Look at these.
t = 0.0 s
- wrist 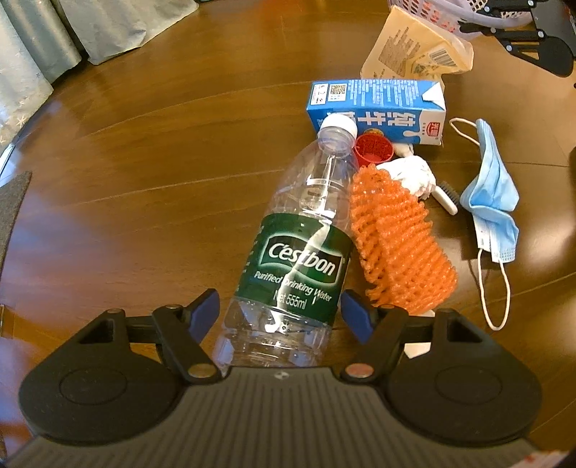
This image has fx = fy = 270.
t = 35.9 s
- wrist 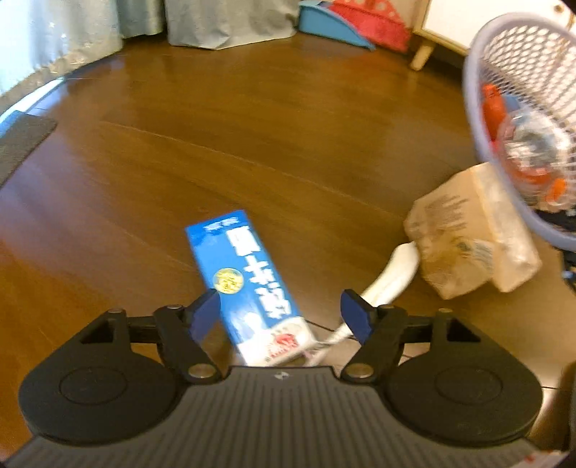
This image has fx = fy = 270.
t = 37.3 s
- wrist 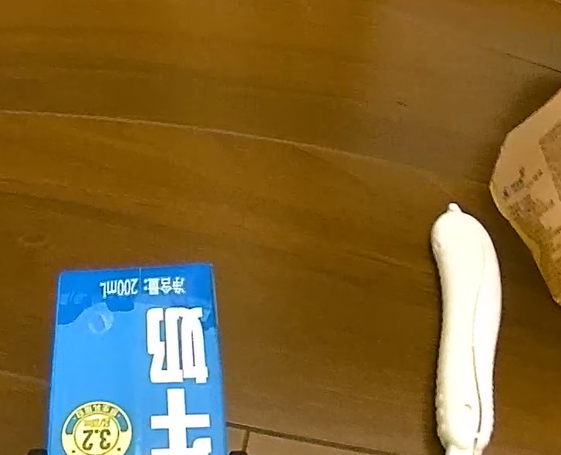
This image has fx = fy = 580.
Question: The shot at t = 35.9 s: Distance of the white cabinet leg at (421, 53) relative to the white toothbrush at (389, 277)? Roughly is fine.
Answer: 63 cm

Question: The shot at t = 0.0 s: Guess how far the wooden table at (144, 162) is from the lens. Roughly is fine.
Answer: 29 cm

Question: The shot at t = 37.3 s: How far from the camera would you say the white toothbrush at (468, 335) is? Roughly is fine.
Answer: 20 cm

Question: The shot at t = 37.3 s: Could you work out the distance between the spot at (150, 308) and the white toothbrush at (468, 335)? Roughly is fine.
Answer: 12 cm

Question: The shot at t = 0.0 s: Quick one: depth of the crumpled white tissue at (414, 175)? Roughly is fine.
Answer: 19 cm

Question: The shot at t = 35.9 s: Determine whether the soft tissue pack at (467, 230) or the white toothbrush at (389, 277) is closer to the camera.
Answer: the soft tissue pack

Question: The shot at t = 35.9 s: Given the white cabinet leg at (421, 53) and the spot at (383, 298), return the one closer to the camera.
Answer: the spot at (383, 298)

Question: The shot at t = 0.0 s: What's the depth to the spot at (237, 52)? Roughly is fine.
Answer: 37 cm

